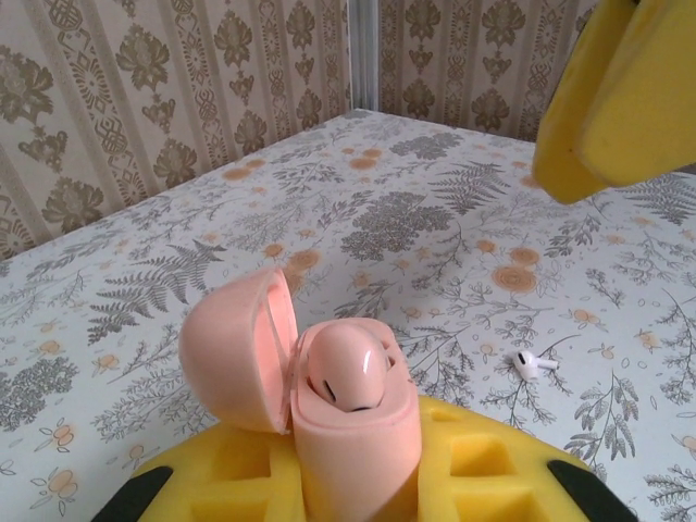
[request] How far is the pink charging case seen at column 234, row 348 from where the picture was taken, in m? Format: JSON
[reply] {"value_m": 0.059}
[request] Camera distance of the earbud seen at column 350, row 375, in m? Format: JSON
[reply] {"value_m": 0.062}
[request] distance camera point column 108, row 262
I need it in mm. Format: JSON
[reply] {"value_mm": 441}
